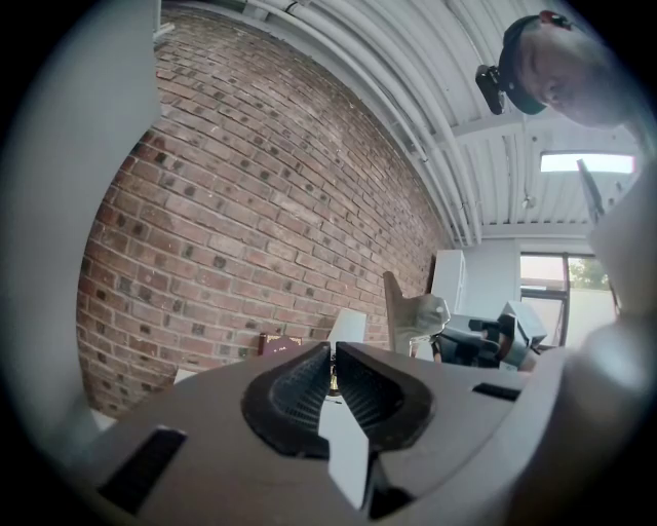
Question: Which one is less deep in the scene, the spot at pixel (448,235) or the spot at pixel (220,140)?
A) the spot at pixel (448,235)
B) the spot at pixel (220,140)
Answer: B)

Question: How much farther from the camera is the spot at pixel (451,166) than the spot at pixel (353,254)?
A) 784mm
B) 240mm
C) 434mm
Answer: C)

Question: distance camera the spot at pixel (387,230)
A) 1481mm
B) 636mm
C) 970mm
Answer: C)

Question: Distance of the spot at pixel (451,166) relative to the spot at pixel (353,254)?
A) 1569mm
B) 714mm
C) 1058mm
Answer: A)

Question: Give the 3D distance separating the spot at pixel (220,140) and the spot at pixel (267,371).
A) 693mm
B) 1218mm
Answer: A)

